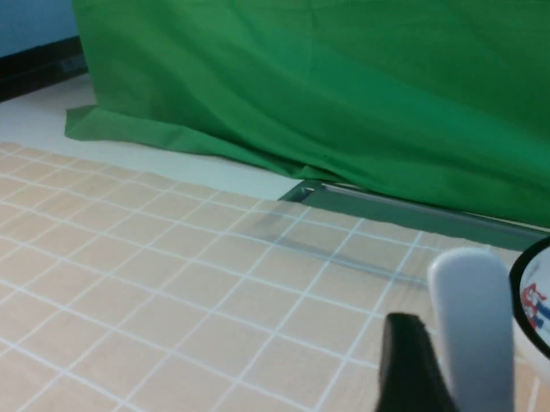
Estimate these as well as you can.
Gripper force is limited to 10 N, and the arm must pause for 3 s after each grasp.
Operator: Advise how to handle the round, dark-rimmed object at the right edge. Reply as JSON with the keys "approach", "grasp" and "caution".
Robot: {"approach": "move the camera to bring the whole object into view first", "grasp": "pinch the rim gently", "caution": "keep it level in case it holds something"}
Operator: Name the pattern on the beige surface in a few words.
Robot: A grid of white lines
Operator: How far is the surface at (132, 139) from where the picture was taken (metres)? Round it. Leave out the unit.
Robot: 0.60
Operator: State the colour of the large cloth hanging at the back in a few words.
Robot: Green
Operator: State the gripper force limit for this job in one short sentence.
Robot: The gripper force is limited to 10 N.
